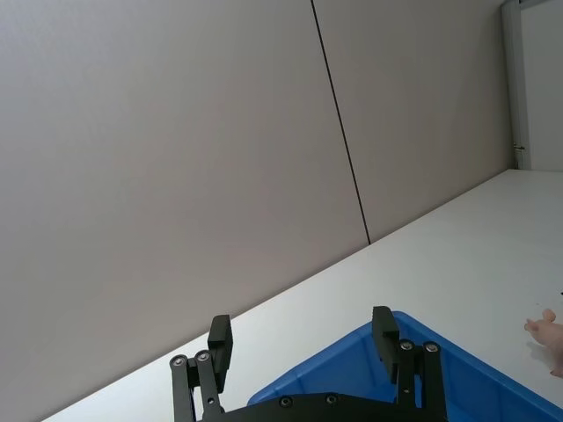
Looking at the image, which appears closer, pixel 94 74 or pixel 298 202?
pixel 94 74

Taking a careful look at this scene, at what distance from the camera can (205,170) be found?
1.639 ft

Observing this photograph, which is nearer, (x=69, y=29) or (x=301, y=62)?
(x=69, y=29)

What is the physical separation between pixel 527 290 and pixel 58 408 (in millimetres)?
618

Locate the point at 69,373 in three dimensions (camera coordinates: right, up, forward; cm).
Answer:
(-28.0, -22.1, 45.2)

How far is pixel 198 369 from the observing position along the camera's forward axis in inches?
5.72

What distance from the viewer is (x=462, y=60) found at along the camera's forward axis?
26.40 inches

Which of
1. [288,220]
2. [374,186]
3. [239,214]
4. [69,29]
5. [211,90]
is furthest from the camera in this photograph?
[374,186]

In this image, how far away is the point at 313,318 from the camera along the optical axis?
491 mm

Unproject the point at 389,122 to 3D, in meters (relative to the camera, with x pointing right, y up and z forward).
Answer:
(0.194, 0.152, 0.631)

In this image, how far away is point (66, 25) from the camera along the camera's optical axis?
0.404 metres

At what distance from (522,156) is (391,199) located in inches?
13.35

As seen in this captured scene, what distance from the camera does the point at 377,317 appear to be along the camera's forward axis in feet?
0.541

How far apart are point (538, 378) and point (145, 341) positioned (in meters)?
0.467

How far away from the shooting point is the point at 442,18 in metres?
0.633

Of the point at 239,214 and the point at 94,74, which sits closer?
the point at 94,74

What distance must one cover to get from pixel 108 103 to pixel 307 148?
0.294 m

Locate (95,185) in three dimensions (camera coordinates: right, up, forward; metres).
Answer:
(-0.237, 0.026, 0.436)

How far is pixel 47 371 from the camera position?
439 millimetres

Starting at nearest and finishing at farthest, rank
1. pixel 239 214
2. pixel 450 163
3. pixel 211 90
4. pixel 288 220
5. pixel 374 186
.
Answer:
pixel 211 90
pixel 239 214
pixel 288 220
pixel 374 186
pixel 450 163

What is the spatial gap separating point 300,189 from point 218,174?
14.0cm

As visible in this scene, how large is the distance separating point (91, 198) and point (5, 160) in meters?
0.096

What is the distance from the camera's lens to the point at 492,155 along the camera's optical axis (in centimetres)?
75.8
